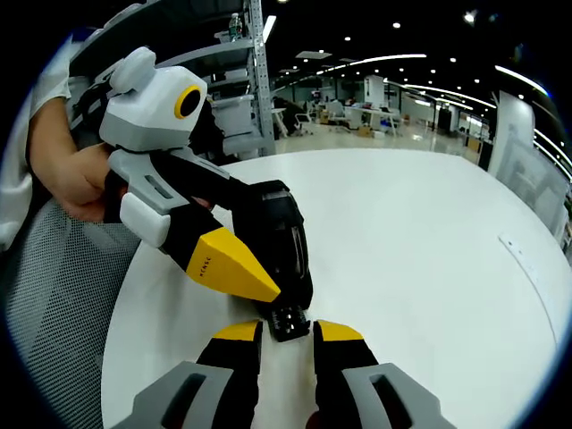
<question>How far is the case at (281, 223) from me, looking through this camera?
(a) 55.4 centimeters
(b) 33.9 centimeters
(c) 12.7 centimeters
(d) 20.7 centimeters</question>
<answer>(c) 12.7 centimeters</answer>
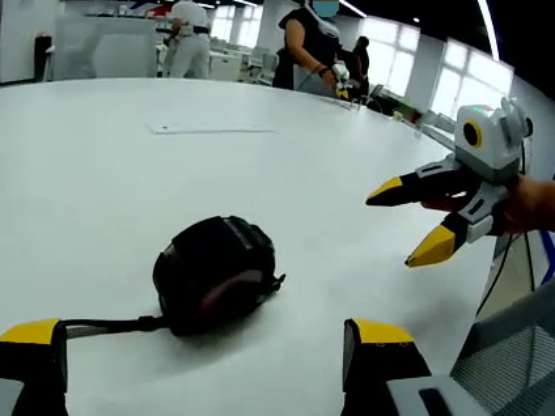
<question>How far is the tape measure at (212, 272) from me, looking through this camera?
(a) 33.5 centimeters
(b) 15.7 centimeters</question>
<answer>(b) 15.7 centimeters</answer>
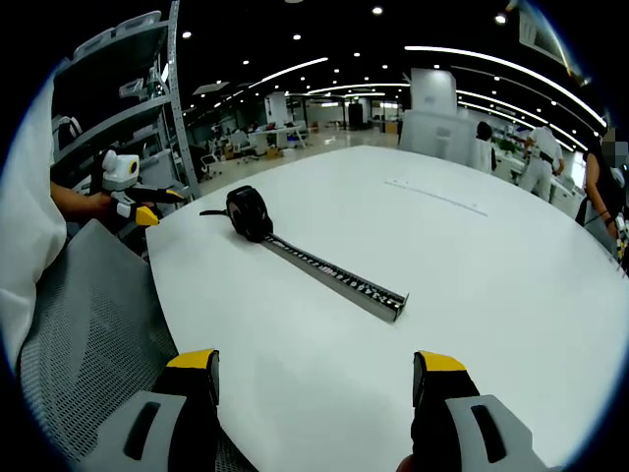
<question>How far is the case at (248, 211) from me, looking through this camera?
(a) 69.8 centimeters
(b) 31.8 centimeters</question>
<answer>(b) 31.8 centimeters</answer>
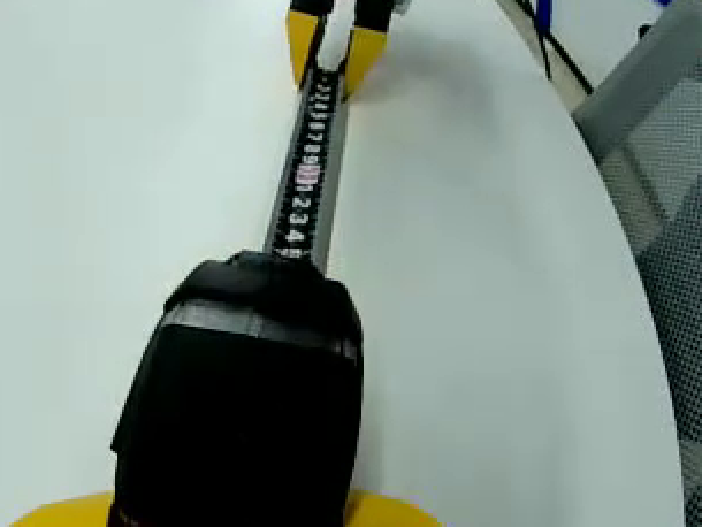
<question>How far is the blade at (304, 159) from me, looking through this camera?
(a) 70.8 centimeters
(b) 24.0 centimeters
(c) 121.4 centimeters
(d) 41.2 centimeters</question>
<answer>(b) 24.0 centimeters</answer>
